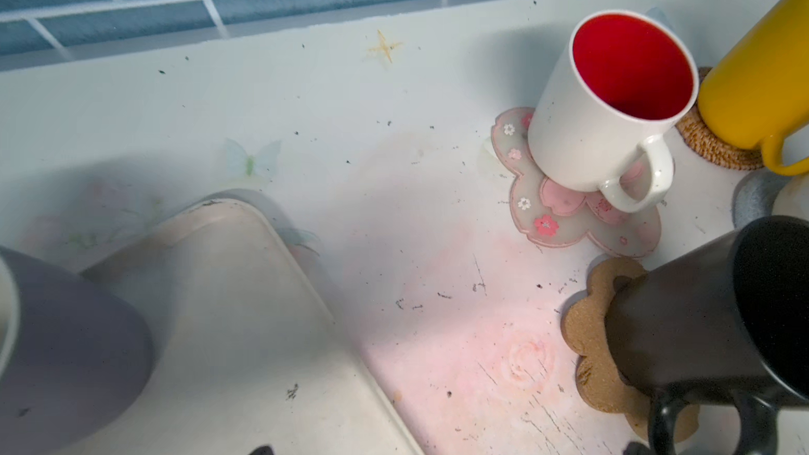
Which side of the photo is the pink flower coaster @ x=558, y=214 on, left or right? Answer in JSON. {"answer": "right"}
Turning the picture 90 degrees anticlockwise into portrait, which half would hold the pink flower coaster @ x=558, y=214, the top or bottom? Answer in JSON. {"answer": "top"}
